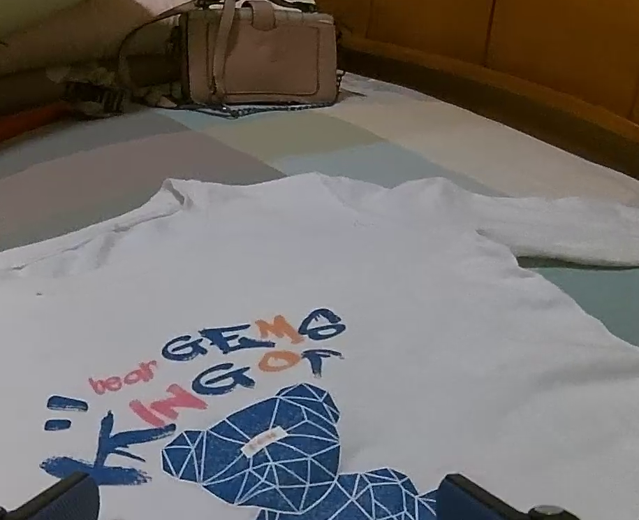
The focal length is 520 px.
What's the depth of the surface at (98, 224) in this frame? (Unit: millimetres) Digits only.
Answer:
316
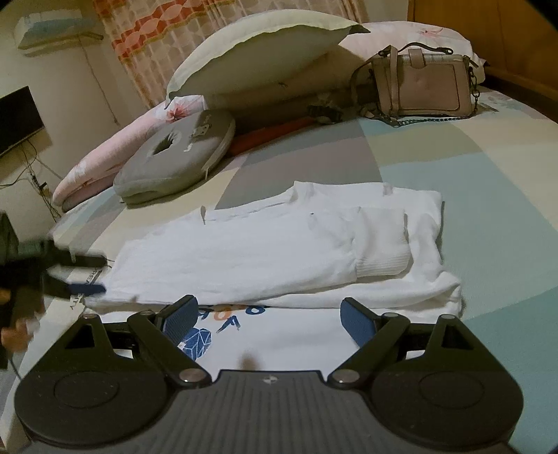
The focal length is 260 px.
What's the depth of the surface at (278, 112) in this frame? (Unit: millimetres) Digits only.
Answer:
609
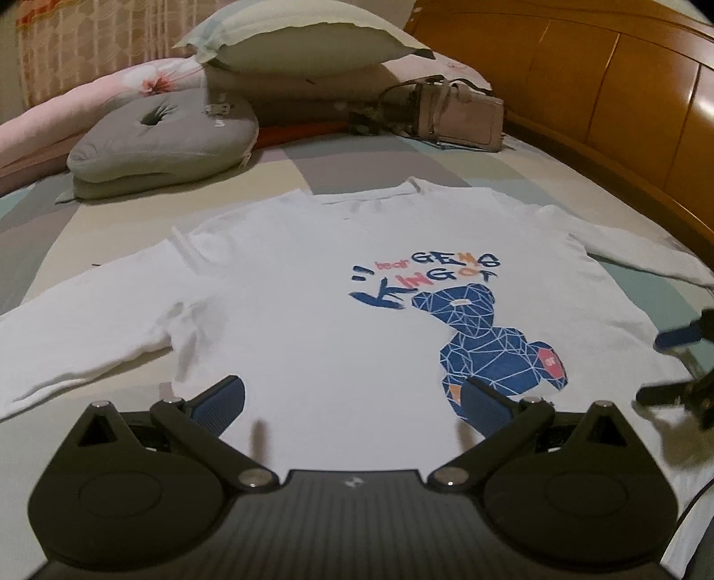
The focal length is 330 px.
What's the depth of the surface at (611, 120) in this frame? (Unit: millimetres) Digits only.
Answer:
552
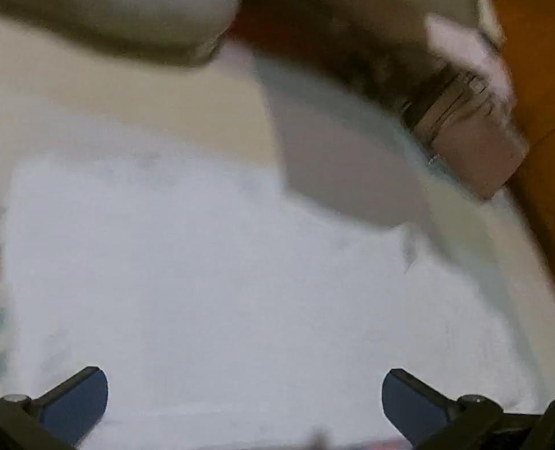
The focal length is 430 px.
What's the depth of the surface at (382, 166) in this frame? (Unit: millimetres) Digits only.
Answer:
439
